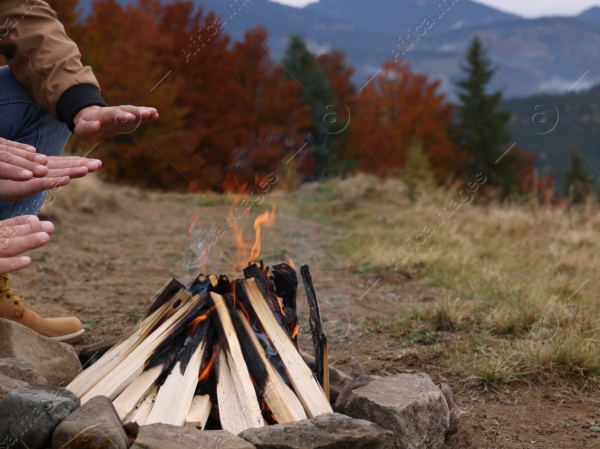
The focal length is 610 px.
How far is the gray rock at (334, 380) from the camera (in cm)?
234.2
